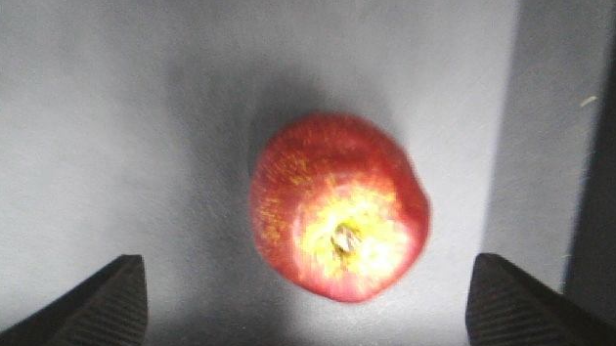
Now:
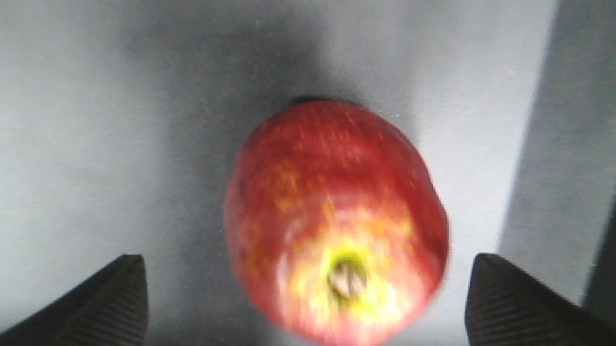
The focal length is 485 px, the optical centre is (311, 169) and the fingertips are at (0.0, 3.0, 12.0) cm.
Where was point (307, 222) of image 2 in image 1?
[315, 194]
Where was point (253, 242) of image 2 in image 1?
[273, 212]
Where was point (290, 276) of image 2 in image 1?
[303, 235]
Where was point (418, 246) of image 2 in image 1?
[401, 212]
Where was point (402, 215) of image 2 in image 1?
[388, 187]
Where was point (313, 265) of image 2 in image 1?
[320, 227]
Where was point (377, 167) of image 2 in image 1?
[368, 154]
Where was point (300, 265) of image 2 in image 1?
[310, 227]
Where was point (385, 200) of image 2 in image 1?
[374, 176]
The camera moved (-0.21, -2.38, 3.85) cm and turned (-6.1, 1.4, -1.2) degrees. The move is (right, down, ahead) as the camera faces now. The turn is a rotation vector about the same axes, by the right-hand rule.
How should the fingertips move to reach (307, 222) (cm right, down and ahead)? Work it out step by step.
Match in image 1: (315, 194)
Lens distortion: small
With the camera's turn undone = (315, 194) rotated by (6.1, -1.4, 1.2) degrees = (303, 142)
Parallax in y = 142 - 222 = -80 px
Pixels from centre = 142 - 169 = -27 px
Depth = (focal length * move down - pixels from centre * move ahead) / parallax = (485 * (-2.38) - (-27) * 3.85) / (-80) = (-1154.3 - (-103.95)) / (-80) = -1050.35 / (-80) = 13.1 cm
Right of the camera = (x - centre x) * depth / focal length = (307 - 311) * 13.1 / 485 = -0.1 cm
Down from the camera = (y - centre y) * depth / focal length = (222 - 169) * 13.1 / 485 = 1.4 cm
From the fingertips = (right, down, depth) - fingertips = (-0.1, 1.4, 13.1) - (0.0, 3.0, 12.0) = (-0.1, -1.6, 1.1) cm
Between the fingers? no
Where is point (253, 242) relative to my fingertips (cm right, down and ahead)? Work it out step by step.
Match in image 1: (273, 212)
Lens distortion: small
With the camera's turn undone = (273, 212) rotated by (6.1, -1.4, 1.2) degrees = (261, 159)
Parallax in y = 159 - 242 = -83 px
Pixels from centre = 159 - 169 = -10 px
Depth = (focal length * move down - pixels from centre * move ahead) / parallax = (485 * (-2.38) - (-10) * 3.85) / (-83) = (-1154.3 - (-38.5)) / (-83) = -1115.8 / (-83) = 13.4 cm
Right of the camera = (x - centre x) * depth / focal length = (253 - 311) * 13.4 / 485 = -1.6 cm
Down from the camera = (y - centre y) * depth / focal length = (242 - 169) * 13.4 / 485 = 2.0 cm
From the fingertips = (right, down, depth) - fingertips = (-1.6, 2.0, 13.4) - (0.0, 3.0, 12.0) = (-1.6, -1.0, 1.4) cm
Between the fingers? no
